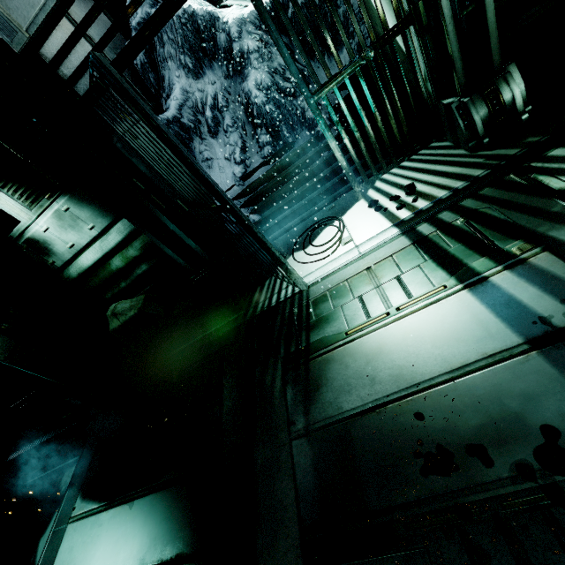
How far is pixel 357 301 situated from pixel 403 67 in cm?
346

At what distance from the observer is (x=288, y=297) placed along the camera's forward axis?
390 centimetres

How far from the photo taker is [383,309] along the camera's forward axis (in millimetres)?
2902

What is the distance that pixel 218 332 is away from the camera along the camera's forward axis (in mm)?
4387

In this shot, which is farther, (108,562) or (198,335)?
(198,335)

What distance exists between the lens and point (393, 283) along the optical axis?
9.91ft

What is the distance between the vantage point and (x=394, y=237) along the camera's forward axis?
11.2 feet

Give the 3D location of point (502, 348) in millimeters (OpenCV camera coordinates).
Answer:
(1634, 488, 2096)

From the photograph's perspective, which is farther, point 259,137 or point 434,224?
point 259,137

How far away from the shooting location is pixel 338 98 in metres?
3.54

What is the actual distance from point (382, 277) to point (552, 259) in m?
1.38

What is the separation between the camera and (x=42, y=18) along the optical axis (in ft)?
9.07

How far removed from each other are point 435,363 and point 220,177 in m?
4.67

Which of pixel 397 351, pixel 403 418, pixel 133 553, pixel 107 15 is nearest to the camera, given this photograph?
pixel 403 418

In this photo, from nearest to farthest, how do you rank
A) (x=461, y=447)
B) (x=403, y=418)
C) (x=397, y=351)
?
(x=461, y=447)
(x=403, y=418)
(x=397, y=351)

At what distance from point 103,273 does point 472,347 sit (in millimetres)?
5360

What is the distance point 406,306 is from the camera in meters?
2.76

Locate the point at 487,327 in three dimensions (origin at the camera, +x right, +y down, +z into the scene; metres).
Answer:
(1.63, 0.35, 2.24)

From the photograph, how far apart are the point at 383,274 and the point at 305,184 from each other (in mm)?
2453

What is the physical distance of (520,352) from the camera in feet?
6.63

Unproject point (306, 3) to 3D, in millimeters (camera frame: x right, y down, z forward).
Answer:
(341, -3917, 3973)

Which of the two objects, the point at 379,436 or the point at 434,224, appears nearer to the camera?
the point at 379,436

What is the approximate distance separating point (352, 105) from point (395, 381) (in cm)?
426
